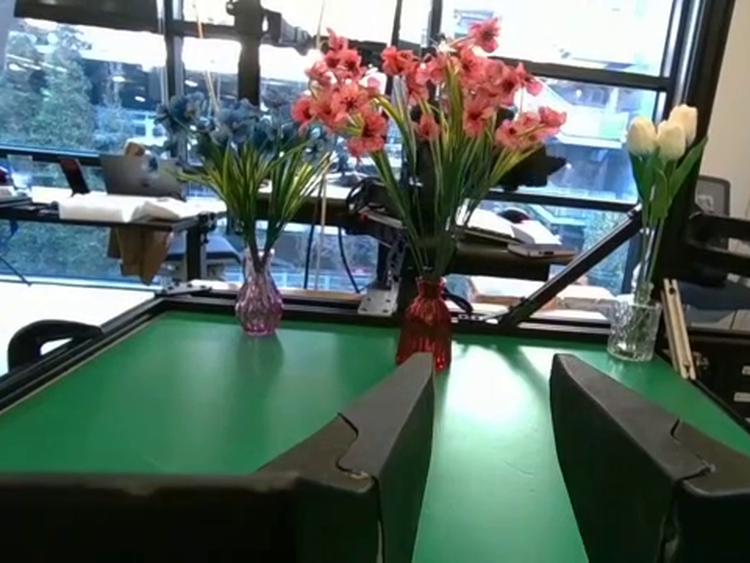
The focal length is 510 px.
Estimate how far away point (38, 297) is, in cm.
314.0
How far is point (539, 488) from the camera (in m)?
0.414
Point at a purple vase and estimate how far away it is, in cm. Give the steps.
Position in the image: (260, 297)
Edges: (238, 293), (278, 293)
Size in pixels = 278 - 238 = 40 px
Real size ≈ 5.1 cm
Distance = focal length × real size / size in pixels = 510 × 5.1 / 40 = 65.0 cm
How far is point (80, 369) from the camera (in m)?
0.527
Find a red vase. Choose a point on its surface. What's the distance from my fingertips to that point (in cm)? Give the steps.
Where the fingertips would meet: at (497, 374), depth ≈ 11.0 cm
Red vase: at (425, 329), depth ≈ 60.1 cm
Forward = object depth - fingertip depth = 60.1 - 11.0 = 49.1 cm
Right of the fingertips ≈ -3.9 cm
Down from the fingertips ≈ 3.2 cm
Distance = √(forward² + right² + down²) = √(49.1² + (-3.9)² + 3.2²) = 49.4 cm
